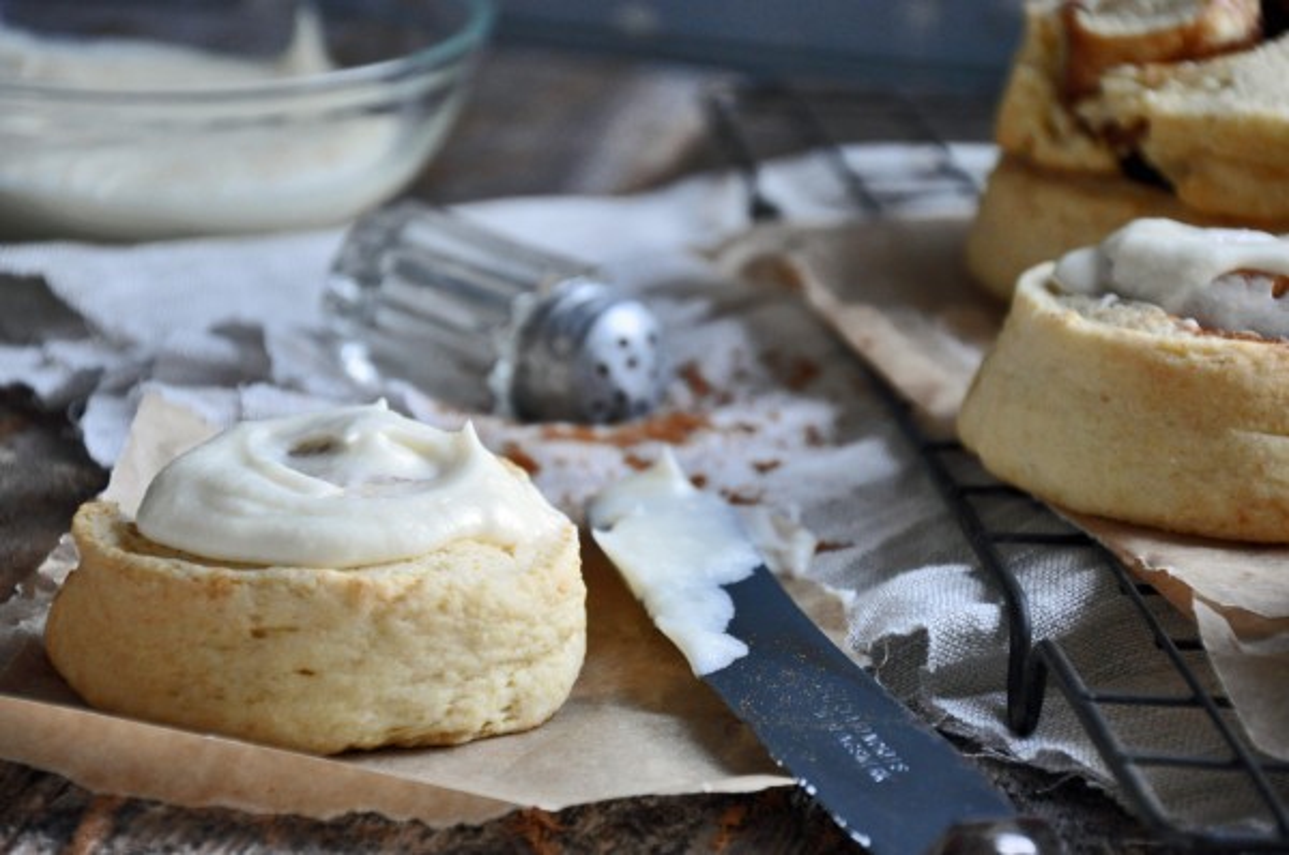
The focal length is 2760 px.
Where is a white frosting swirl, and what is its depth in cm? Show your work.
Location: (340, 493)
Edges: (142, 501), (538, 493)
Span in pixels = √((538 − 142)² + (501 − 493)²) = 396 px
True span ≈ 5.6 cm
Distance from the camera = focal length × true span / span in pixels = 2760 × 5.6 / 396 = 39.0 cm
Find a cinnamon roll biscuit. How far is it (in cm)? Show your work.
Location: (312, 619)
Edges: (54, 602), (583, 589)
Span in pixels = √((583 − 54)² + (602 − 589)²) = 529 px
True span ≈ 7.4 cm
Distance from the camera = focal length × true span / span in pixels = 2760 × 7.4 / 529 = 38.6 cm
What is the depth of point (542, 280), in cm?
54.6
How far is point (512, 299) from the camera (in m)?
0.545
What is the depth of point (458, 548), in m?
0.391
